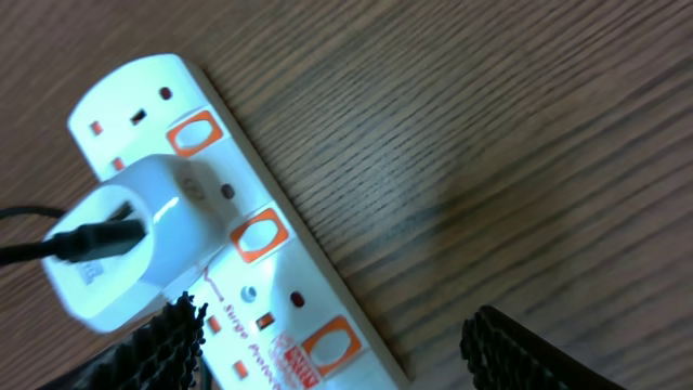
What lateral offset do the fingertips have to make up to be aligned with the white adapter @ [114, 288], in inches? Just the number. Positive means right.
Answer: -3.3
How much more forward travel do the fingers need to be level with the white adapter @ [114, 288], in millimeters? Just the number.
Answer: 28
